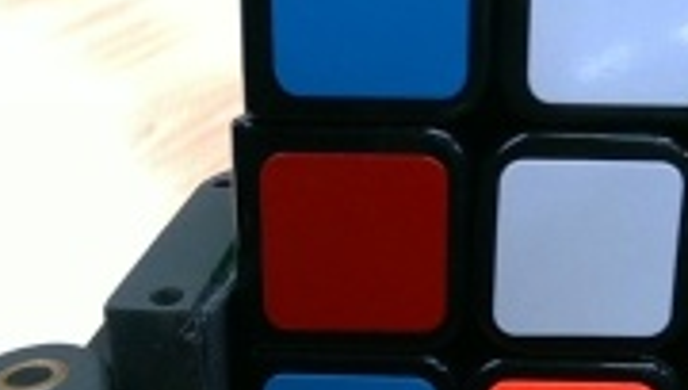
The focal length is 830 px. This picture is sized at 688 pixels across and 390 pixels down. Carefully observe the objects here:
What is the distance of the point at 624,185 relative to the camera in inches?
2.82

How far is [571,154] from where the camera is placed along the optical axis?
0.236 feet

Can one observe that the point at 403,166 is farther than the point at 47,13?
No

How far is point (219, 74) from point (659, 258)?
290 millimetres

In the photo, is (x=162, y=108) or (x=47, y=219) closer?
(x=47, y=219)

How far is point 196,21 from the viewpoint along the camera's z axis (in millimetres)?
384

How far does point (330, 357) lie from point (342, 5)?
0.033 metres

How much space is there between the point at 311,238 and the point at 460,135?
0.017m

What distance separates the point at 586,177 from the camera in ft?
0.237

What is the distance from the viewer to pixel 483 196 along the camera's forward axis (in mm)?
74

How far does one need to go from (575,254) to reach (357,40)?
27mm

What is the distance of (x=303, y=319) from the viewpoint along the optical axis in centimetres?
8.0

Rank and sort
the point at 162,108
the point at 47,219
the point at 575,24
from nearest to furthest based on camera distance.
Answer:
the point at 575,24 < the point at 47,219 < the point at 162,108

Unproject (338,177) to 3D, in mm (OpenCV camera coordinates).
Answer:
(0, -2, 76)

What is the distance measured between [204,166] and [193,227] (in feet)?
0.687

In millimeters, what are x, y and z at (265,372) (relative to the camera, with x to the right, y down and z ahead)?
(-7, 17, 81)

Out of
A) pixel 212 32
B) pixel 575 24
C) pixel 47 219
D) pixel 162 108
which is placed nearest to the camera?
pixel 575 24

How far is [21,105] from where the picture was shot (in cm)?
34.3

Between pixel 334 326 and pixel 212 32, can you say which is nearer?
pixel 334 326

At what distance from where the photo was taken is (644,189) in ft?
0.235

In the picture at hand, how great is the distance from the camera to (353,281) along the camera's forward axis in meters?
0.078

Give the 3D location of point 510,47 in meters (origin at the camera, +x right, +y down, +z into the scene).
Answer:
(0.015, -0.013, 0.071)
